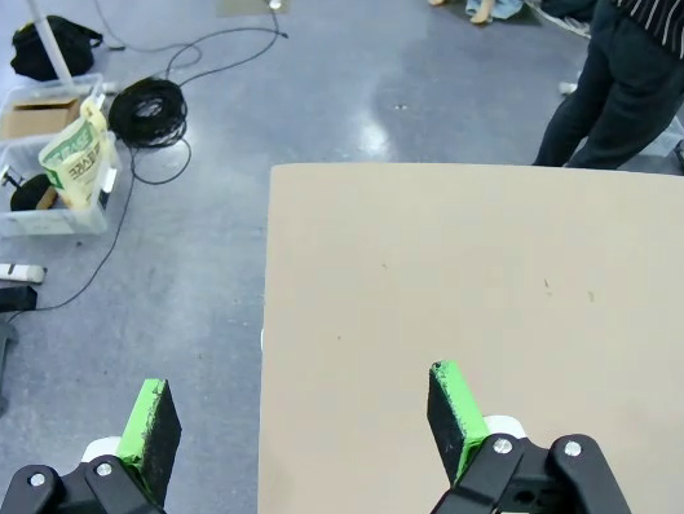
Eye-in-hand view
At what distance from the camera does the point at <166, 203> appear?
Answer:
5.7 feet.
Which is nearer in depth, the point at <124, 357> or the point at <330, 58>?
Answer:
The point at <124, 357>.
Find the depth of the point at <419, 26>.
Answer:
7.4 feet.
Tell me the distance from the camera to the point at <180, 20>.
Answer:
7.7 feet.
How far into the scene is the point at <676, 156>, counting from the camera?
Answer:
6.0 feet.
